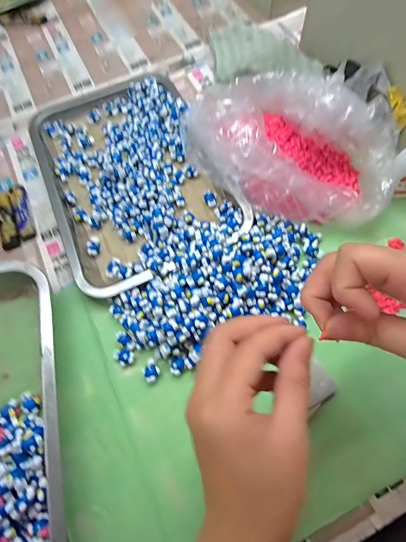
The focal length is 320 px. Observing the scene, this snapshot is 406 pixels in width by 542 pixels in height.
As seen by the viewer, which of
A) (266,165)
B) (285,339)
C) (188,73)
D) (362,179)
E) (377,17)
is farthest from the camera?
(188,73)

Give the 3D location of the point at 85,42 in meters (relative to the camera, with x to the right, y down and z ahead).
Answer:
(-0.201, -0.392, 0.545)

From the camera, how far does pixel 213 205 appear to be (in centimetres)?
38.5

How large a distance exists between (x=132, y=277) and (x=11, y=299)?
13.8cm

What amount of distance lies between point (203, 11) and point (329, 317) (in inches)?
23.96

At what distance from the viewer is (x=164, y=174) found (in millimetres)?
401

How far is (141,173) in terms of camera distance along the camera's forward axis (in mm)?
386

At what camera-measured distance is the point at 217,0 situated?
566mm

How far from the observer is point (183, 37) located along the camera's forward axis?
53.2 cm

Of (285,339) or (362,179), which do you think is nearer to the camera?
(285,339)

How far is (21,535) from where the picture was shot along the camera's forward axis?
0.827ft

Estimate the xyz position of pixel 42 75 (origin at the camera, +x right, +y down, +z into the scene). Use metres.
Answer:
(-0.259, -0.316, 0.513)

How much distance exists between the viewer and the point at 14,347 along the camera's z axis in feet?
1.086

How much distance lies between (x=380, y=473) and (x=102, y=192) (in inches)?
16.04

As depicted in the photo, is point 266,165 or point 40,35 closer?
point 266,165

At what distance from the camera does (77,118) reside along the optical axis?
45.1cm

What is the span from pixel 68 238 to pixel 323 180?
304 millimetres

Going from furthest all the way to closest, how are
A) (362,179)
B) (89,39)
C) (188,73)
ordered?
(89,39) > (188,73) > (362,179)

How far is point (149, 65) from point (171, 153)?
0.200 metres

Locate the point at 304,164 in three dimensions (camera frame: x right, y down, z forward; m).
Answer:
(0.121, -0.126, 0.377)

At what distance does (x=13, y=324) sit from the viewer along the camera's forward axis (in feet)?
1.116

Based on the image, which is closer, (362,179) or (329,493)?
(329,493)
